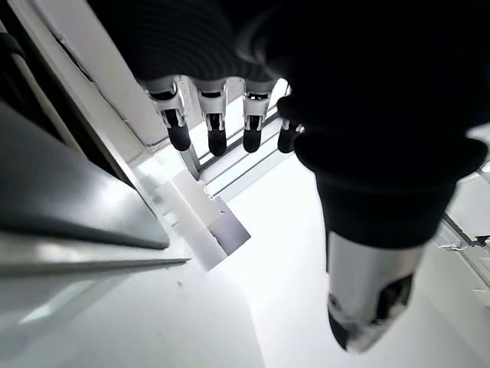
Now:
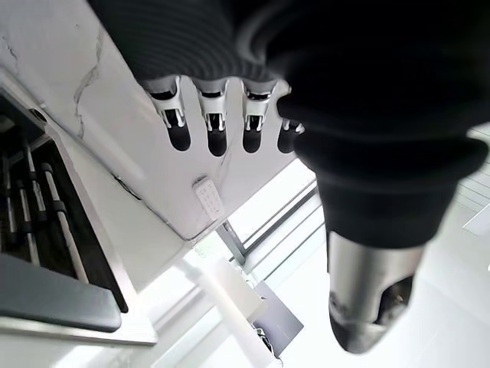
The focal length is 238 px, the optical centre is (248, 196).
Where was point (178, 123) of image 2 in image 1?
on the gripper
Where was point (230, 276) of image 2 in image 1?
[193, 189]
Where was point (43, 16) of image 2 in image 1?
out of view
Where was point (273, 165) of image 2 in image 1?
hidden
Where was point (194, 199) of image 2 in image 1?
hidden
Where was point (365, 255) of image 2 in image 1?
on the gripper
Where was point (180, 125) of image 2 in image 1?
on the gripper
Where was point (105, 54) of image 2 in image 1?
out of view
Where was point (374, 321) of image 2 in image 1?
on the gripper
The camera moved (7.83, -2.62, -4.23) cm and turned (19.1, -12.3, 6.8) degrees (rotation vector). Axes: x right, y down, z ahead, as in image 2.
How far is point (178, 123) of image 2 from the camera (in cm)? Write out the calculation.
In image 1: it moves with the camera, so can't triangulate
Estimated depth ≈ 14.8 cm
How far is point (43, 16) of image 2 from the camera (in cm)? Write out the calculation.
In image 1: out of view, so can't triangulate
Estimated depth ≈ 39.5 cm
